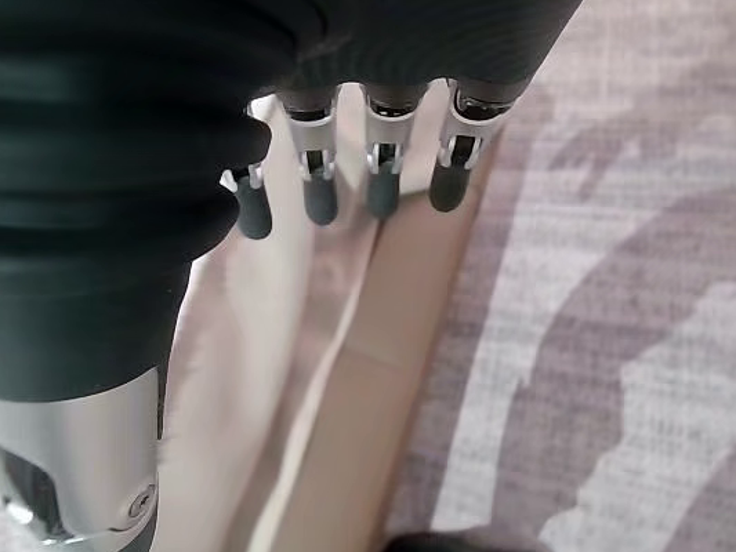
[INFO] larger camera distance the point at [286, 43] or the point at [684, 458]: The point at [684, 458]
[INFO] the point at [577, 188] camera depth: 76.4 cm
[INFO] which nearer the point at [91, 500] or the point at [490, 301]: The point at [91, 500]
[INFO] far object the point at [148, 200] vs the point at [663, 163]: The point at [663, 163]
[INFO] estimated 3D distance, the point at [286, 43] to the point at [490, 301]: 67.8 cm
